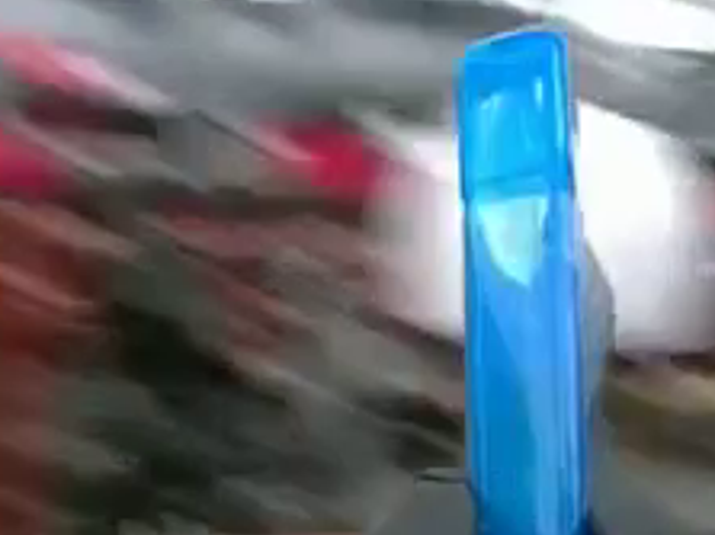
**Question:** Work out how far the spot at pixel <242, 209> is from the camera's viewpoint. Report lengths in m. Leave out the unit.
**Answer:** 2.477

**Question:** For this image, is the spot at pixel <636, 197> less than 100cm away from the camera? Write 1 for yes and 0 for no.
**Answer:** 1

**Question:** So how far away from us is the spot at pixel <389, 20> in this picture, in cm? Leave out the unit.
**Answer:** 421.3

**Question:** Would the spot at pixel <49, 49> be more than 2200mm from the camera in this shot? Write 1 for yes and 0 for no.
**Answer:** 1

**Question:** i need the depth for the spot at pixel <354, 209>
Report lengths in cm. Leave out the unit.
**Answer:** 242.5

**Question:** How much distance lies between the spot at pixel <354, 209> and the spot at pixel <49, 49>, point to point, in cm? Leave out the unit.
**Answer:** 219.2

